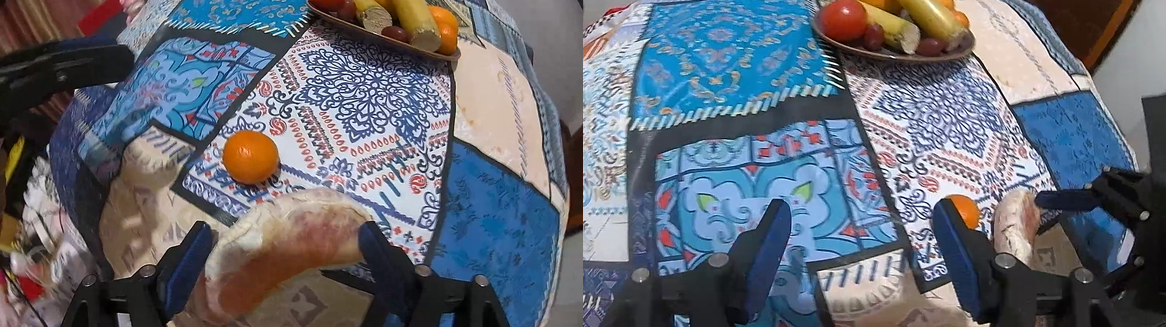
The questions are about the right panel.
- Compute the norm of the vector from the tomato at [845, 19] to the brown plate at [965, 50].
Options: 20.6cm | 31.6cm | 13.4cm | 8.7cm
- 13.4cm
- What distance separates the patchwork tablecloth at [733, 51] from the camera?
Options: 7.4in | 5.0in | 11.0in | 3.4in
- 11.0in
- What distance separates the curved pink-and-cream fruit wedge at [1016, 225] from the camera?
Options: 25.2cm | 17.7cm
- 17.7cm
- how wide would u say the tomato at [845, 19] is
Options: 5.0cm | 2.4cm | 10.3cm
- 5.0cm
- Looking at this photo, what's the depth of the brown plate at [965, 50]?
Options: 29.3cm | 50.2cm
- 29.3cm
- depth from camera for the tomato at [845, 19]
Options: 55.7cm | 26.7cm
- 26.7cm
